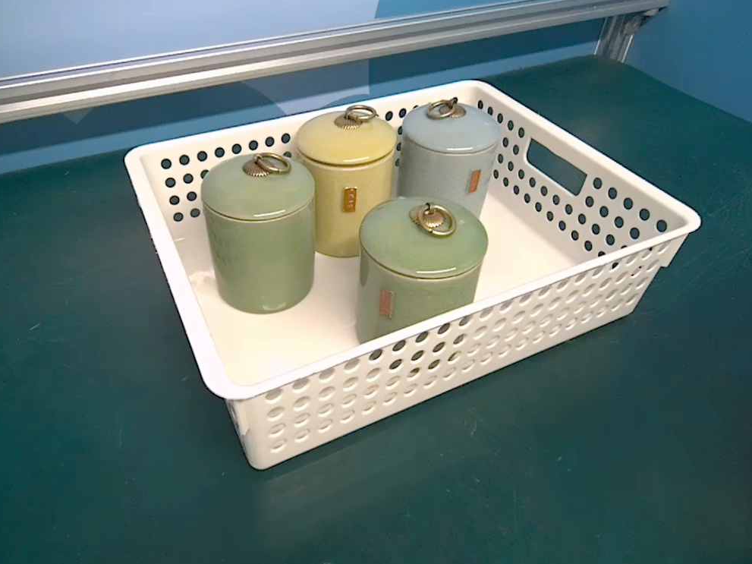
Prompt: To find the white perforated basket at pixel <542, 307> in a copy of this photo rotated 180 degrees, should you look on the right or left?
Response: left

Prompt: Should the camera swing right or left to carry the white perforated basket at pixel <542, 307> away from the centre of the view?
Response: left

